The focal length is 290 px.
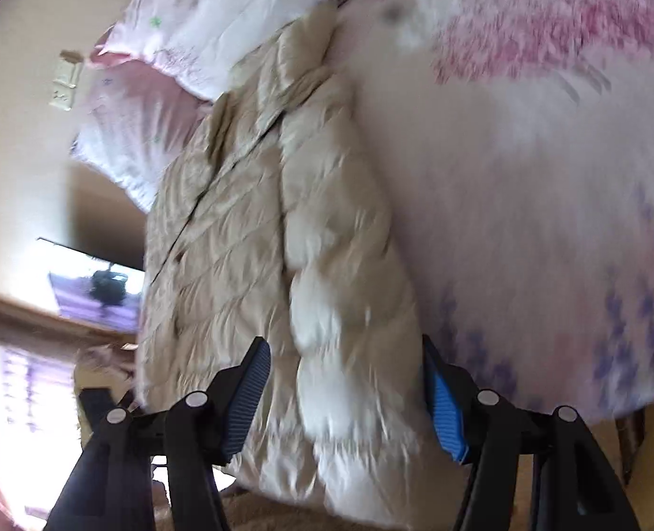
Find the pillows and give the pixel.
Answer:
(229, 24)

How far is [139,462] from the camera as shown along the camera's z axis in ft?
0.179

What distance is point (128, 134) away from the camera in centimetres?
51.5

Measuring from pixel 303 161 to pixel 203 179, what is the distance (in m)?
0.195

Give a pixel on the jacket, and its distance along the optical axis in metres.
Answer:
[266,246], 0.197 metres

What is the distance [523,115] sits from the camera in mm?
105

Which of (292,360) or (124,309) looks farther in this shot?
(124,309)

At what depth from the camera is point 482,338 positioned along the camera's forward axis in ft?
0.333

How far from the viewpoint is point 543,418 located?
61mm

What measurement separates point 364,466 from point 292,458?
5.8cm

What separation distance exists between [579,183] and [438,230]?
2.85 inches

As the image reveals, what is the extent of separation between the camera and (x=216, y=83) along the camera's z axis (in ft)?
1.433

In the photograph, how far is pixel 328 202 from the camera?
0.153 meters

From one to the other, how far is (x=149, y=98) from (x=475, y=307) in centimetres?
68.8

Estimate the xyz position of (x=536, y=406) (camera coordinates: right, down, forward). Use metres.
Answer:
(0.077, 0.052, 0.077)

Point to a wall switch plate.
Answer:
(60, 90)

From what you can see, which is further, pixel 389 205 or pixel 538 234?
pixel 389 205

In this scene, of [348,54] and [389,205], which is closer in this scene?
[389,205]

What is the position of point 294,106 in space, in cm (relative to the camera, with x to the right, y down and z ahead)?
(-3.0, -13.7, 22.1)

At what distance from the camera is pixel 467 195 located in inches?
4.81
